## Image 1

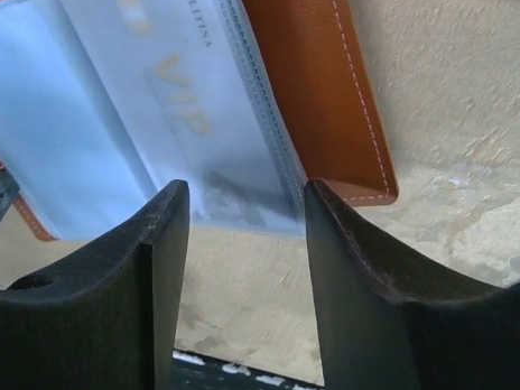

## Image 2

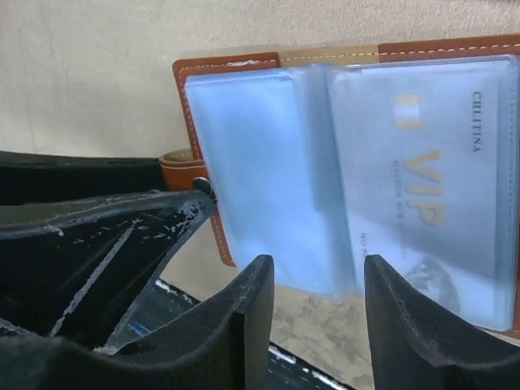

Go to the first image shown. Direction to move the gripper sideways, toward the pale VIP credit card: left.
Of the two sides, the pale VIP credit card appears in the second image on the right.
